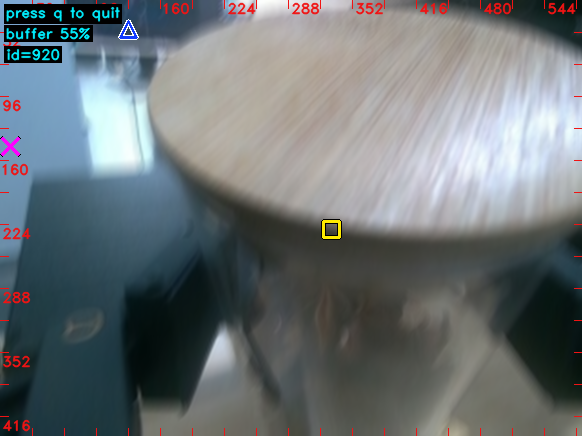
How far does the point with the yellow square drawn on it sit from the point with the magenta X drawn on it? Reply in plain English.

I'd say 6.2 ft.

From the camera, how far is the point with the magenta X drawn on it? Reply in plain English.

It's roughly 5.1 ft from the lens.

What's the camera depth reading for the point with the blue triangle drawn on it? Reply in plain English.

Roughly 6.0 ft.

